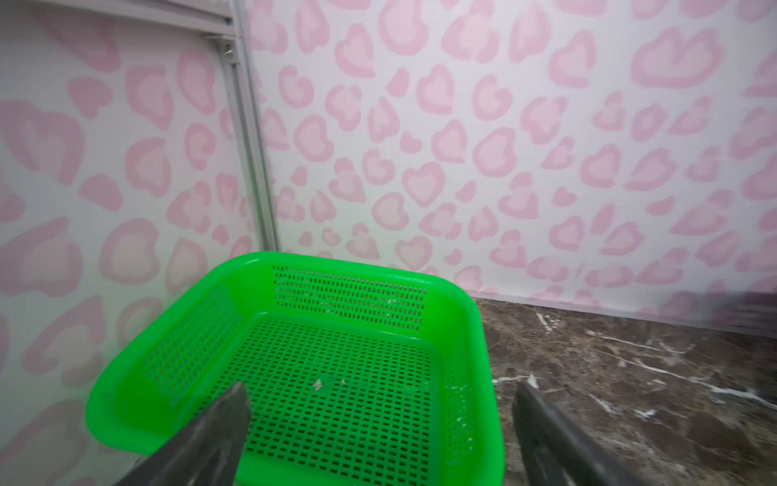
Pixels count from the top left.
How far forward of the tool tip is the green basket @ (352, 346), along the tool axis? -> Still 0.237 m.
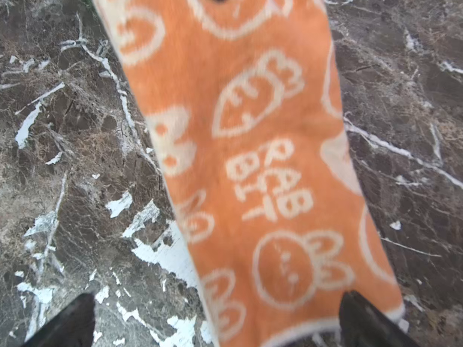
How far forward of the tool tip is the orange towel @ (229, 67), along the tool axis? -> Still 0.079 m.
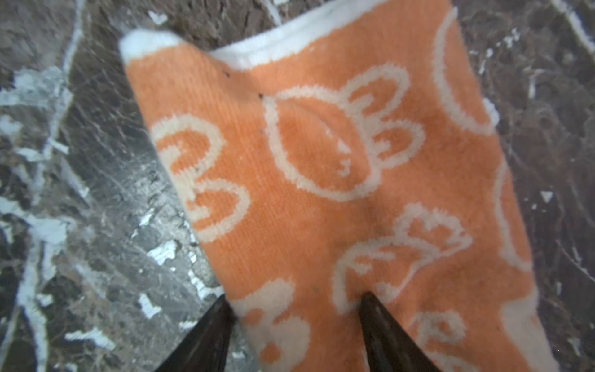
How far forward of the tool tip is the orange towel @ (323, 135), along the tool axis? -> Still 0.012 m.
